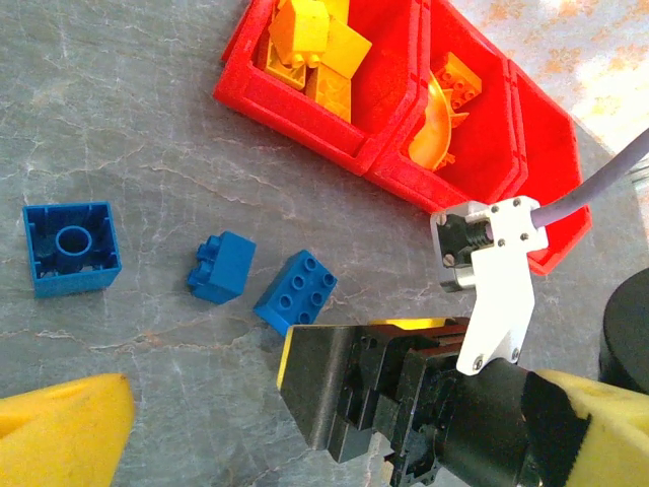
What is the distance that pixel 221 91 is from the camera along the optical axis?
0.243 m

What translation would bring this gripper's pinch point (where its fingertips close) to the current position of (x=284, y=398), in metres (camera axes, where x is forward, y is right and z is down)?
(0.106, -0.019, 0.042)

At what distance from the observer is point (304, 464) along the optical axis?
237 millimetres

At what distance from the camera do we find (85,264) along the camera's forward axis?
7.42 inches

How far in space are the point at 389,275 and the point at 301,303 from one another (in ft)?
0.337

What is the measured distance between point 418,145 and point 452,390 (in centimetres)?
21.3

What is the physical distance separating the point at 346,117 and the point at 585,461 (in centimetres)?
27.0

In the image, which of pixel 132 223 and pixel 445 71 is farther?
pixel 445 71

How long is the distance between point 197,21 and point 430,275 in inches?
10.72

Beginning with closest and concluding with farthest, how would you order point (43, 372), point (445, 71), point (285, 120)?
point (43, 372)
point (285, 120)
point (445, 71)

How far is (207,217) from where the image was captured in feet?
0.811

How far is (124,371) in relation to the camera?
198 millimetres

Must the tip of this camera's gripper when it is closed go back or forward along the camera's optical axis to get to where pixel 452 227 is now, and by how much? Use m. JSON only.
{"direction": "forward", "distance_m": 0.090}

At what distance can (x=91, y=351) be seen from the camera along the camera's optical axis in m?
0.193

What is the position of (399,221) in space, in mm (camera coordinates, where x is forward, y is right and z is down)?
(347, 69, -20)

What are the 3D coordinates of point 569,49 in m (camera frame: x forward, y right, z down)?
(0.605, 0.383, -0.299)

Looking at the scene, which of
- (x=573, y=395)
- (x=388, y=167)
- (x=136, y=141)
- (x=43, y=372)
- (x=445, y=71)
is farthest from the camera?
(x=445, y=71)

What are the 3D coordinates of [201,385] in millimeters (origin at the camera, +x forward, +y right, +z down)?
(217, -64, 77)

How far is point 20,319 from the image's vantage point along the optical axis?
7.11 inches

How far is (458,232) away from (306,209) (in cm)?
13.5

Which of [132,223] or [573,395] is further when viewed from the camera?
[132,223]

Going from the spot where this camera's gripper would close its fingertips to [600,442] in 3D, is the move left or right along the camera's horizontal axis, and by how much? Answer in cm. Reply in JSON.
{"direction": "right", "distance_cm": 4.7}

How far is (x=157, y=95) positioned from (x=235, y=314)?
147 millimetres

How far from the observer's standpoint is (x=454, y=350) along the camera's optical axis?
170 millimetres

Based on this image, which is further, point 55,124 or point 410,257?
point 410,257

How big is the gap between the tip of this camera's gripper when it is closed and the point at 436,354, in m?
0.082

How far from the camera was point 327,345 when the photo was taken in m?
0.177
